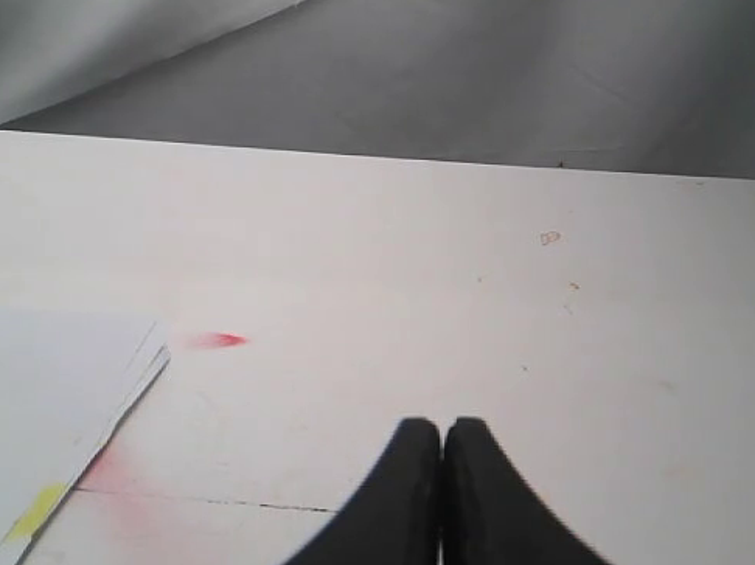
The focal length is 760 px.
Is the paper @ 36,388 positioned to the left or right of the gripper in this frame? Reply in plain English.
From what I can see, left.
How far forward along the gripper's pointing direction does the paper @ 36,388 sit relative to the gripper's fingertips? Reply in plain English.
Around 256 mm to go.
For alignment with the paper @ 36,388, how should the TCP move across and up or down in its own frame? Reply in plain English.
Shift 200 mm left and 107 mm down.
